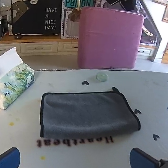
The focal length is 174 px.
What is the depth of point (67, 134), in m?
0.476
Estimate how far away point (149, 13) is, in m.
1.851
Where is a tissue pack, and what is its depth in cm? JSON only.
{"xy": [10, 85], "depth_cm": 52.3}
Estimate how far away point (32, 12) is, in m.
1.816
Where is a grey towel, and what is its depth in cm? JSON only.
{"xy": [87, 114], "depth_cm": 54.0}
